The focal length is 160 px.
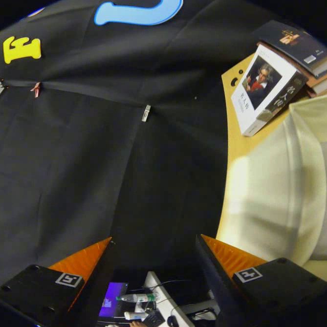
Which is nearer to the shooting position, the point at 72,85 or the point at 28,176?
the point at 28,176

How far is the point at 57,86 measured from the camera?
67.2 centimetres

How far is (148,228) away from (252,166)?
576mm

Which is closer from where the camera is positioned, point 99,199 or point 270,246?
point 270,246

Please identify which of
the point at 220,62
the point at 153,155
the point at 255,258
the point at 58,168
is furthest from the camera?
the point at 153,155

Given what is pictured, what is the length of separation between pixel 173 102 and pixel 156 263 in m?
1.013

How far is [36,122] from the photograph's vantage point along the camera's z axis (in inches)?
24.58

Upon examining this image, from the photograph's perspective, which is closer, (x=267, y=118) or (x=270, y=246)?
(x=270, y=246)

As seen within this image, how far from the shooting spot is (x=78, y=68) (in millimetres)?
593

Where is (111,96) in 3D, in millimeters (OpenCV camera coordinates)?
(-281, -428, 787)

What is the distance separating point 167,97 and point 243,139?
1.707ft

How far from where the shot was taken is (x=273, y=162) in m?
0.344

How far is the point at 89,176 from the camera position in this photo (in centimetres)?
68.3

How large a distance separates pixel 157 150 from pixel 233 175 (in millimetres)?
438

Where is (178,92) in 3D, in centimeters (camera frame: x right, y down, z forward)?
(8.3, -43.4, 77.6)

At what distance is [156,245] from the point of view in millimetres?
715

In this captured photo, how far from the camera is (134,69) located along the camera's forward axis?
0.644 m

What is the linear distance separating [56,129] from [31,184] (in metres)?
0.340

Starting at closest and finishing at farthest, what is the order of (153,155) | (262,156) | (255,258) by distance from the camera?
(255,258)
(262,156)
(153,155)

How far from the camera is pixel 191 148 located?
899 millimetres

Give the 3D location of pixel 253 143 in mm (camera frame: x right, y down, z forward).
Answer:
(278, -75, 439)

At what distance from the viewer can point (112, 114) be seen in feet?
2.592

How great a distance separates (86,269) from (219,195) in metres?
0.922
